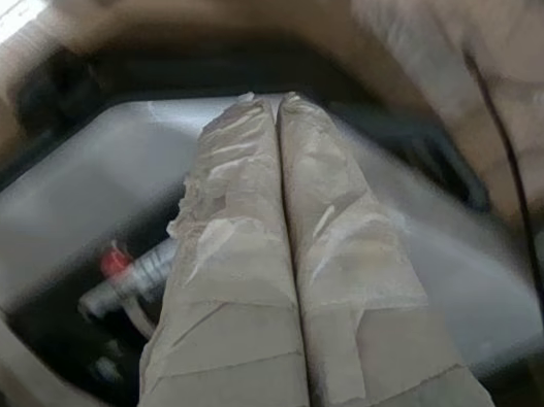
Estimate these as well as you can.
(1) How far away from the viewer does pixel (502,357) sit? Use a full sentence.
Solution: Measured from the camera, pixel (502,357) is 28.5 in away.
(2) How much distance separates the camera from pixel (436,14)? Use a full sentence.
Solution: The image puts pixel (436,14) at a depth of 30.3 in.
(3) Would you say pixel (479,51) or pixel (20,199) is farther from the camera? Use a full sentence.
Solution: Of pixel (479,51) and pixel (20,199), the one farther from the camera is pixel (479,51).
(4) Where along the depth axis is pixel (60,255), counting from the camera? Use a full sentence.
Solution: The z-distance from the camera to pixel (60,255) is 22.6 in.
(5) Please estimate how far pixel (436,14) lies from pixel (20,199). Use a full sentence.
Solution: Measured point to point, pixel (436,14) and pixel (20,199) are 20.1 in apart.
